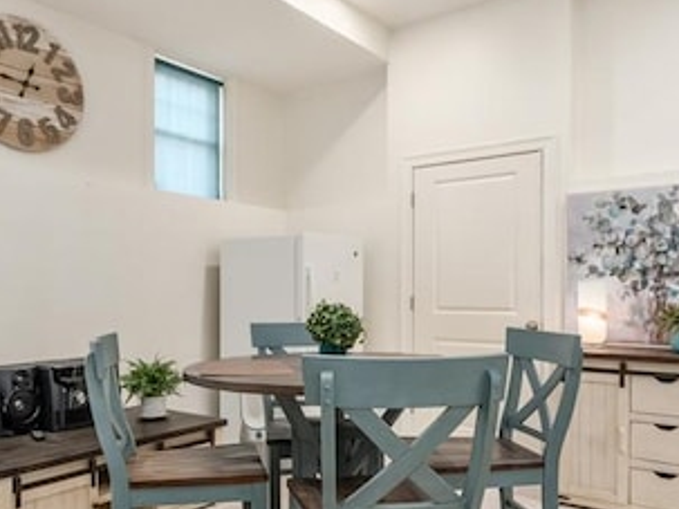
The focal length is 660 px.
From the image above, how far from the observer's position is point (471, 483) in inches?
61.0

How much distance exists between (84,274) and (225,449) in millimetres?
1851

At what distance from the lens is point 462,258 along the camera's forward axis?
4.34 meters

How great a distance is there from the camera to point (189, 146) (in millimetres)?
4678

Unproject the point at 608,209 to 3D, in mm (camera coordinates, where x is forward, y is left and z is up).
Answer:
(3844, -1508, 237)

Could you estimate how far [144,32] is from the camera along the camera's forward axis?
4126 millimetres

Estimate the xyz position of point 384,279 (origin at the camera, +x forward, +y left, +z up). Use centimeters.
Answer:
(472, -31, -19)

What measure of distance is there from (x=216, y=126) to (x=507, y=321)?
2519 mm

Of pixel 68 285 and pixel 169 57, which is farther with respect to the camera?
pixel 169 57

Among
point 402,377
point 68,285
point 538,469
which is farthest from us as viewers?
point 68,285

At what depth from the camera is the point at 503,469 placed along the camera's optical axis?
2.13m

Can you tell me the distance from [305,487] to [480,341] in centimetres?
254

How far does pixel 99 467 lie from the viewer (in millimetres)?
2785

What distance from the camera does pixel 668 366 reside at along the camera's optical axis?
3.25 metres

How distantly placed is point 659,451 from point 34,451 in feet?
9.53

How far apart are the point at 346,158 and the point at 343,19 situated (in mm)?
1092

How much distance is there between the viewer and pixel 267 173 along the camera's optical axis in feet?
17.2

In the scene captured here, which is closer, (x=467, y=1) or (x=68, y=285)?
(x=68, y=285)

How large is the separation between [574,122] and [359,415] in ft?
10.2

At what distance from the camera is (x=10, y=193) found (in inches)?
132

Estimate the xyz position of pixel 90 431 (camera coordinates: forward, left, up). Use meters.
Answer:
(3.01, 1.19, -0.85)

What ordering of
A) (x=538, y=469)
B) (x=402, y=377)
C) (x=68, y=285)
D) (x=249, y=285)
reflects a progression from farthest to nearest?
(x=249, y=285), (x=68, y=285), (x=538, y=469), (x=402, y=377)

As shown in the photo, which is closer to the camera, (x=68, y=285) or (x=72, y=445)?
(x=72, y=445)
